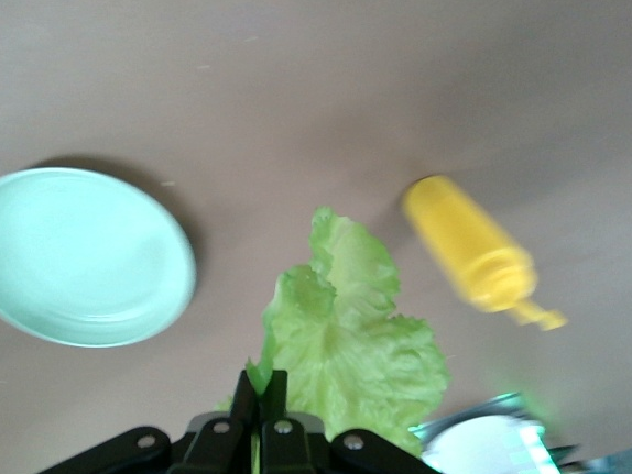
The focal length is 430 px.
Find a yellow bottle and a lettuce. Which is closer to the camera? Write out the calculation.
Yellow bottle: at (490, 272), depth ≈ 28.7 cm
Lettuce: at (364, 366), depth ≈ 15.1 cm
Depths: 15.1 < 28.7
Closer to the camera: lettuce
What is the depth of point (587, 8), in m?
0.335
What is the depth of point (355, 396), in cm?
15.0
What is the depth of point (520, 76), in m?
0.359
